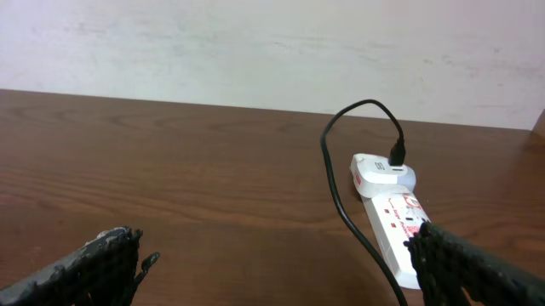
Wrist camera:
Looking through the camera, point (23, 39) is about 0.55 meters away.
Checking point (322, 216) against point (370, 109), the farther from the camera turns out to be point (370, 109).
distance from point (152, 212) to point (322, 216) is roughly 0.20 meters
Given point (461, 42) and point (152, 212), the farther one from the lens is point (461, 42).
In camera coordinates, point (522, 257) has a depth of 0.31 meters.
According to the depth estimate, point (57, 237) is 0.29 meters from the camera.
